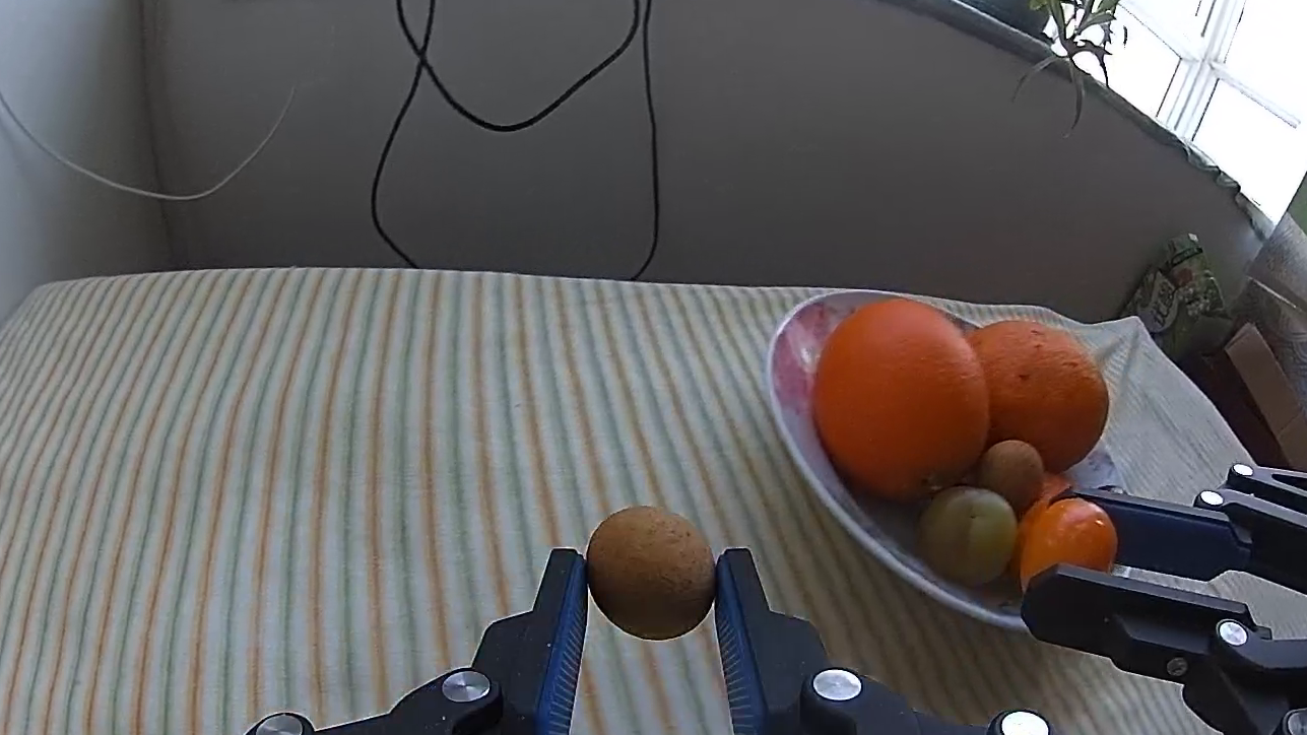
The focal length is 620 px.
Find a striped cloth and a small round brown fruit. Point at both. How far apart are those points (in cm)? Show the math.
Striped cloth: pixel (197, 505), depth ≈ 16.5 cm
Small round brown fruit: pixel (649, 559), depth ≈ 11.4 cm
Gap across the image ≈ 15.0 cm
Depth gap = 16.5 - 11.4 = 5.1 cm
Total distance = sqrt(gap across the image^2 + depth gap^2) = sqrt(15.0^2 + 5.1^2) = 15.8 cm
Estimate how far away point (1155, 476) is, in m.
0.288
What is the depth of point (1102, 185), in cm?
57.5
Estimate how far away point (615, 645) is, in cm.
16.9
